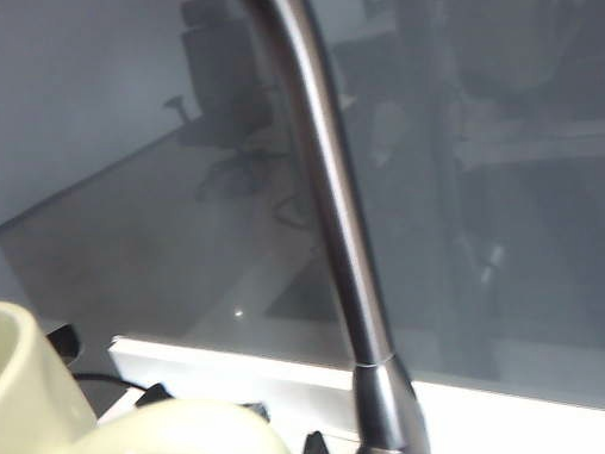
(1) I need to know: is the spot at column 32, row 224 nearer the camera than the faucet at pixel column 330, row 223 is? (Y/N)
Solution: N
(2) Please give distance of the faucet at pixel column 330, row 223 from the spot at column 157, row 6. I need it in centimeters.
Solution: 18.3
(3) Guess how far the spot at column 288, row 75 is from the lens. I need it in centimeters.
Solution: 23.0
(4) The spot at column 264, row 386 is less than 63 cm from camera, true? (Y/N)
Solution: Y
